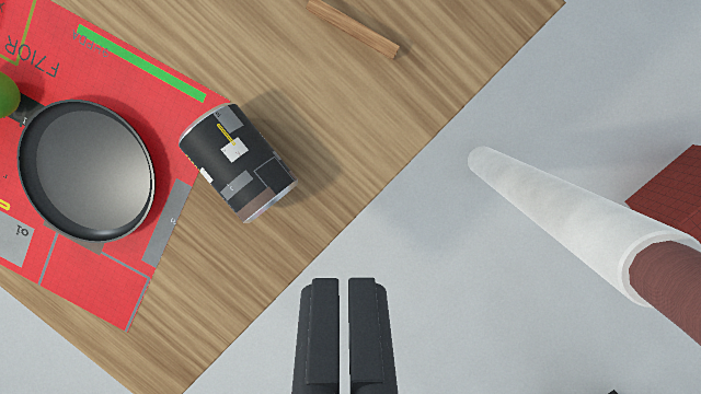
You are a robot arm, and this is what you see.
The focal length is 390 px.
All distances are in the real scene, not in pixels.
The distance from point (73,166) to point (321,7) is 35.1 cm.
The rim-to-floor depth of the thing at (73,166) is 1.3 cm.
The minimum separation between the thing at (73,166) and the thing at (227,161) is 5.8 cm.
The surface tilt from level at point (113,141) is 0°.
